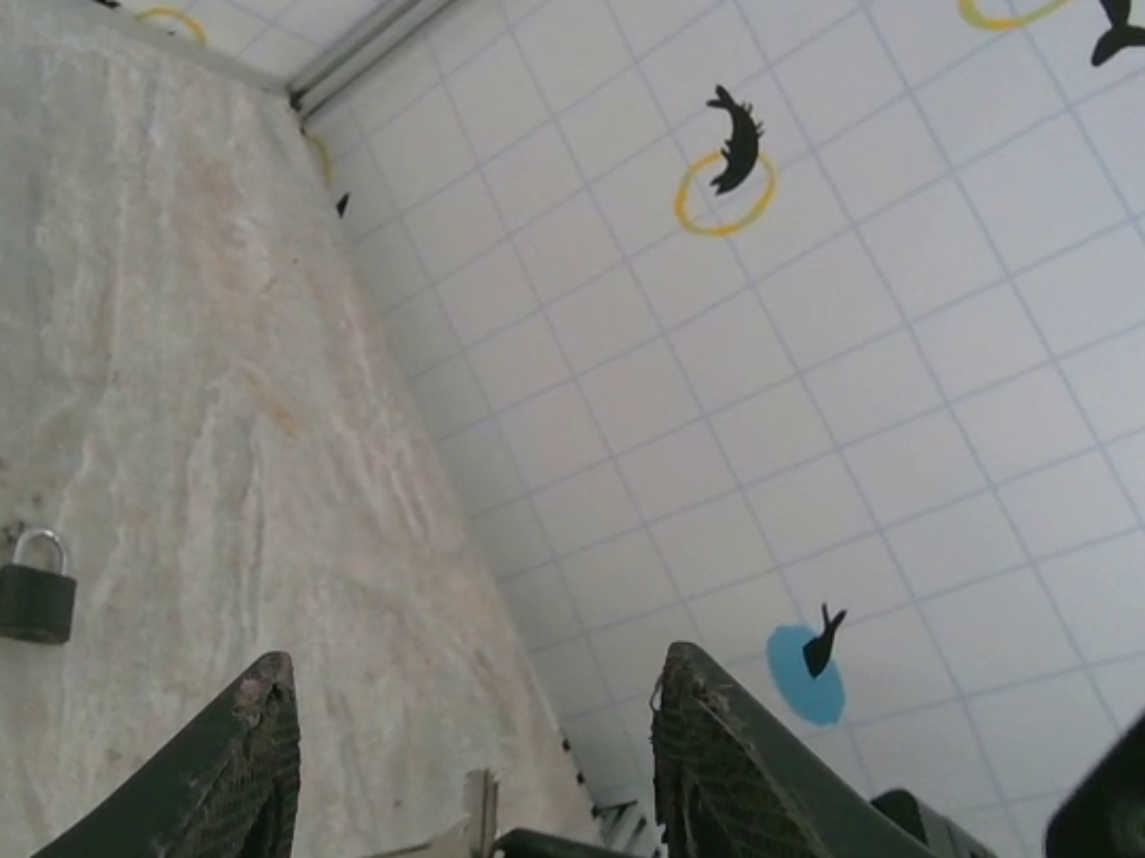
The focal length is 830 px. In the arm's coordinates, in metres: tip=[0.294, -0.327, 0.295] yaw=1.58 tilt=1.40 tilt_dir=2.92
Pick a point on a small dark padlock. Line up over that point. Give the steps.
Small dark padlock: at (34, 590)
Going straight down, the gripper lands: left of the image
Gap right in the image: about 0.056 m
Gap up in the image: about 0.151 m
Image right, in the arm's axes = (cos(yaw), sin(yaw)) = (cos(1.58), sin(1.58)) = (-0.009, 1.000)
Image up, in the arm's axes = (-sin(yaw), cos(yaw)) = (-1.000, -0.009)
Move = gap right * image right + gap up * image up = 0.056 * (-0.009, 1.000) + 0.151 * (-1.000, -0.009) = (-0.152, 0.055) m
Goal = tip + move = (0.294, -0.327) + (-0.152, 0.055) = (0.142, -0.272) m
Length of the move = sqrt((-0.152)^2 + 0.055^2) = 0.162 m
Lined up to begin with (within 0.02 m)? 0.162 >= 0.02, so no
